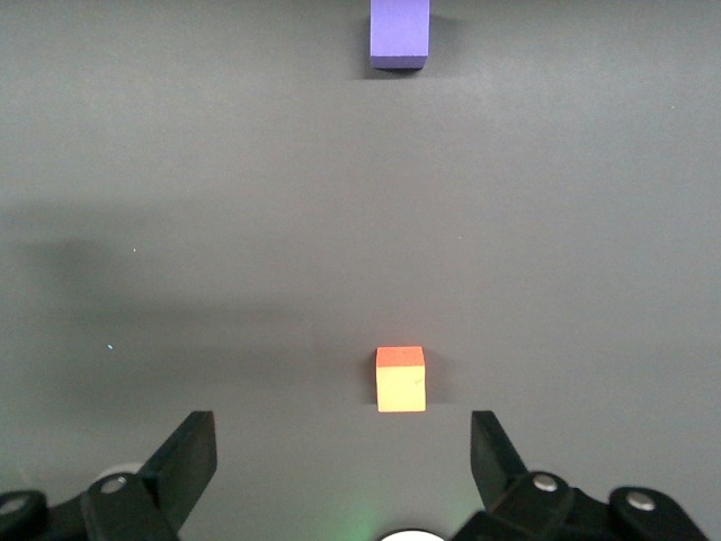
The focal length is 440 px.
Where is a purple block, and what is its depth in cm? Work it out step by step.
Pixel: (399, 21)
Opposite edges: (371, 34), (428, 34)
Apparent size = 428 - 371 = 57 px
True size ~ 6.0 cm
Distance = focal length * true size / apparent size = 440 * 6.0 / 57 = 46.3 cm
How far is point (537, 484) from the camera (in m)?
0.10
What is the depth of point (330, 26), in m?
0.51
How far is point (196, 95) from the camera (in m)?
0.53
